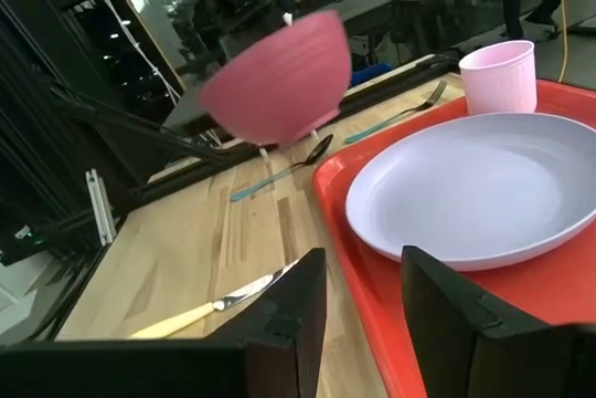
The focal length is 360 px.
Which way should the pale pink plastic mug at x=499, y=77 be pushed to move it toward the middle of the photo, right or left? left
Hooking the pale pink plastic mug and towing it rightward across the picture would take it which way, toward the centre or away from the centre? away from the centre
To push the plate at x=481, y=191 out of the shot without it ever being centred, should the camera turn right or left? left
